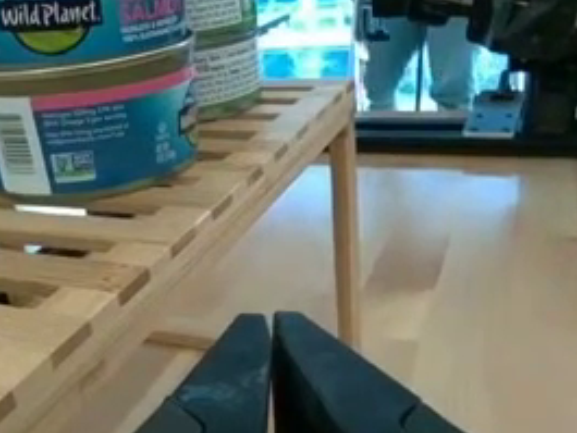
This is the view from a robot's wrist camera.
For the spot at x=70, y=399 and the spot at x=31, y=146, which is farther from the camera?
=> spot at x=31, y=146
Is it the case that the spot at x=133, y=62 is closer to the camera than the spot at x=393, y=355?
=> yes
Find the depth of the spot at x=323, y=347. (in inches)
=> 3.6
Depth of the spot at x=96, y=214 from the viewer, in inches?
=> 8.6
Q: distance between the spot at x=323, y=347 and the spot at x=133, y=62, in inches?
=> 5.8
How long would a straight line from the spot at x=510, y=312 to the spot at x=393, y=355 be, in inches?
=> 3.5
